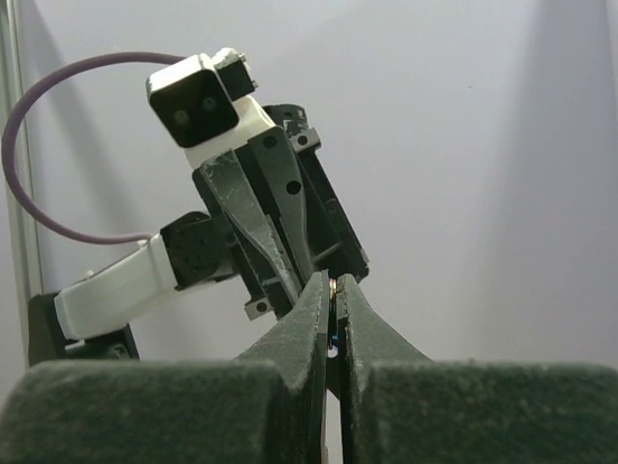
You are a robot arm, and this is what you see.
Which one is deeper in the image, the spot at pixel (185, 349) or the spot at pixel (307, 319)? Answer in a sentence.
Of the pair the spot at pixel (307, 319) and the spot at pixel (185, 349), the one farther out is the spot at pixel (185, 349).
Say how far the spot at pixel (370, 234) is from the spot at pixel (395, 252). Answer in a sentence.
The estimated distance from the spot at pixel (395, 252) to the spot at pixel (370, 234) is 2.2 inches.
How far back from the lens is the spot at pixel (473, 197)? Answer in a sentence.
The photo places the spot at pixel (473, 197) at a depth of 30.5 inches.
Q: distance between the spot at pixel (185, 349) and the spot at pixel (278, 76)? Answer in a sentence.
The estimated distance from the spot at pixel (278, 76) to the spot at pixel (185, 349) is 18.5 inches.
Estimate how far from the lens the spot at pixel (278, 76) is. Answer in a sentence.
From the lens, the spot at pixel (278, 76) is about 28.4 inches away.
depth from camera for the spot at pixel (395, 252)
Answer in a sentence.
The spot at pixel (395, 252) appears at a camera distance of 30.1 inches.
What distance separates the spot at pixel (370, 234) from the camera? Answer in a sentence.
The distance between the lens and the spot at pixel (370, 234) is 29.8 inches.
